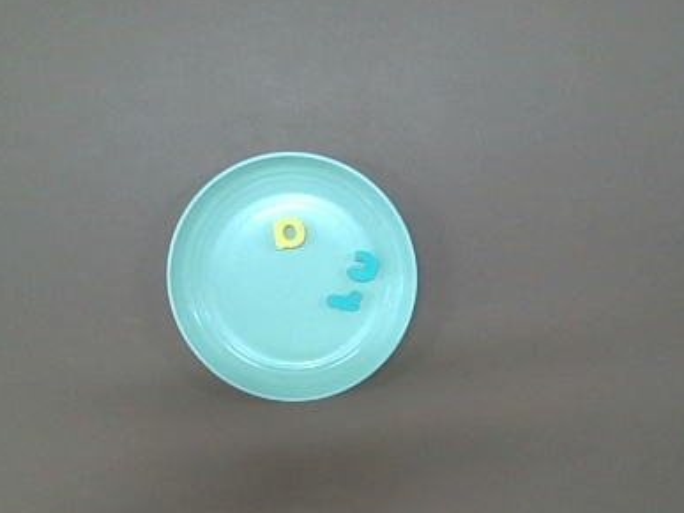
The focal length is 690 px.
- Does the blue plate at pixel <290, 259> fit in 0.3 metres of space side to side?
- Yes
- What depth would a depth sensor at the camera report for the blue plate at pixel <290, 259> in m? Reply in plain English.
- Somewhere near 0.558 metres.
